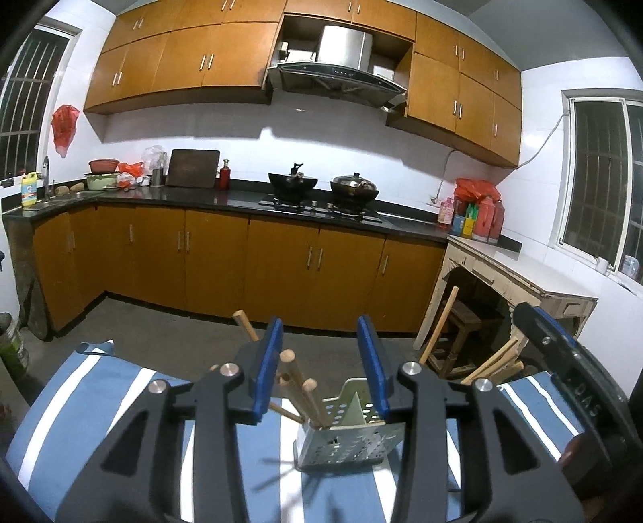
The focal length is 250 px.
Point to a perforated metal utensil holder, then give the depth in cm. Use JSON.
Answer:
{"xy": [348, 439], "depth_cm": 21.2}

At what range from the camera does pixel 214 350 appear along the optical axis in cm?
124.1

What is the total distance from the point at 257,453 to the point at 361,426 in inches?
7.07

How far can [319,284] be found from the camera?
144.2cm

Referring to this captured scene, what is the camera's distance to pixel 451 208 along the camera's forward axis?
5.986ft

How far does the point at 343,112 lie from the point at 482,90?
3.766ft

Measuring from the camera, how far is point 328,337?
1.579 meters

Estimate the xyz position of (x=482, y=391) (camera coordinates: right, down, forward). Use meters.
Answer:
(0.059, 0.048, 0.067)

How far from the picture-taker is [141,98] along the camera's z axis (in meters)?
1.148

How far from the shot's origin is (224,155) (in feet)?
5.389

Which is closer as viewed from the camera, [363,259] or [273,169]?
[363,259]

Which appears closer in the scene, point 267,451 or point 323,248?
point 267,451

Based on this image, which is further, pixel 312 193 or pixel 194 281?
pixel 312 193

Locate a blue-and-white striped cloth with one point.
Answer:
(96,402)

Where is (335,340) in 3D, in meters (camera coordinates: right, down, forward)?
(0.092, 0.512, 1.559)

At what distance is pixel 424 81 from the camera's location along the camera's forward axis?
48.42 inches

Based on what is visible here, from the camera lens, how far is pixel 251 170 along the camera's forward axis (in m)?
1.704

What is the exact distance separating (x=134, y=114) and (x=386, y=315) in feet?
8.666

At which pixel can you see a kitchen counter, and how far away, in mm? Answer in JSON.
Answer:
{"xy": [240, 201], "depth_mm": 1353}

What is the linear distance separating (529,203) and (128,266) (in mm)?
2966
